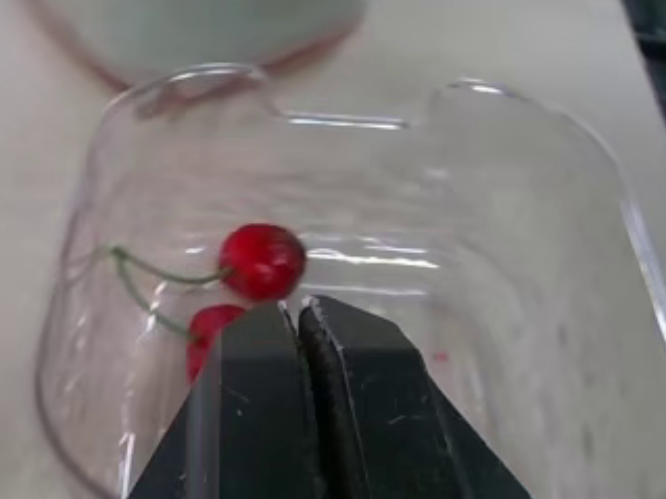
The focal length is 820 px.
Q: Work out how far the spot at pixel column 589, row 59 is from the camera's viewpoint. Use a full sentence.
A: The spot at pixel column 589, row 59 appears at a camera distance of 16.3in.
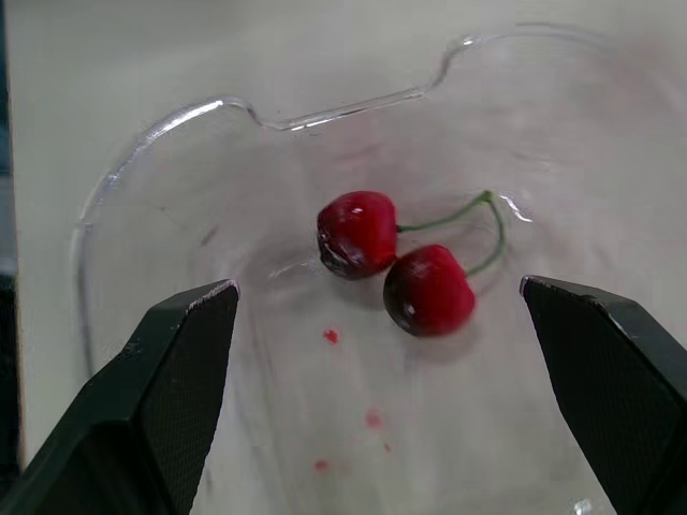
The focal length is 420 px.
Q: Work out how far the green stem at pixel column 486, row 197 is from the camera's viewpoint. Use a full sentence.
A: The green stem at pixel column 486, row 197 appears at a camera distance of 6.4in.
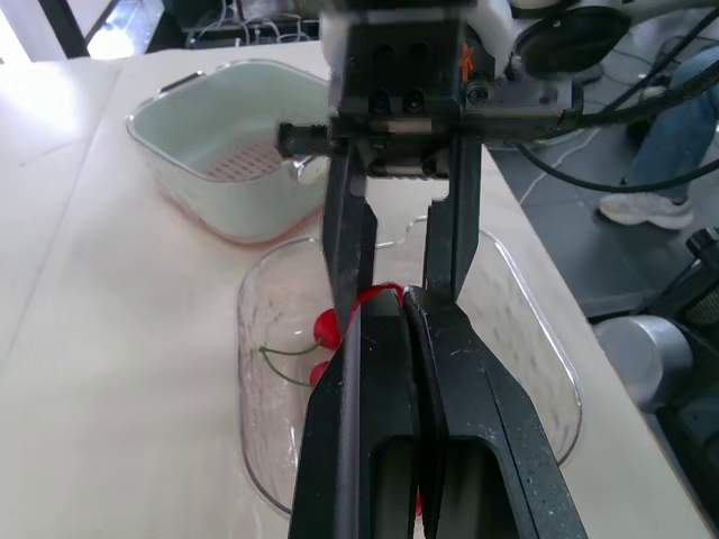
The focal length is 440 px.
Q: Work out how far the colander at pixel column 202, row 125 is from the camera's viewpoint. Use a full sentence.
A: The colander at pixel column 202, row 125 appears at a camera distance of 15.9in.
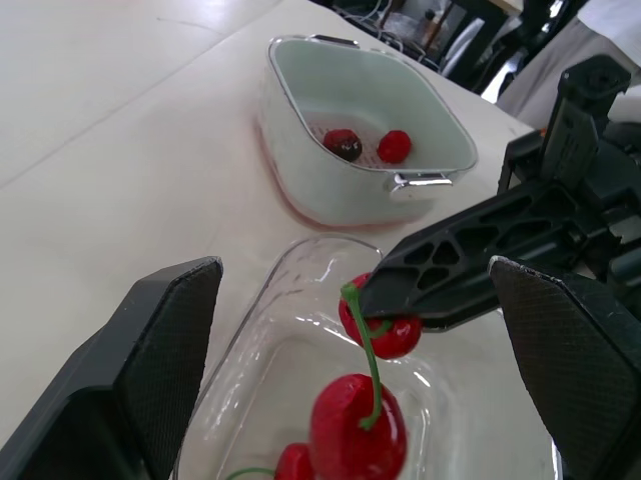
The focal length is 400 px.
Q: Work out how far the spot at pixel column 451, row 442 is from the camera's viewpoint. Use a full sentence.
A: The spot at pixel column 451, row 442 appears at a camera distance of 9.1in.
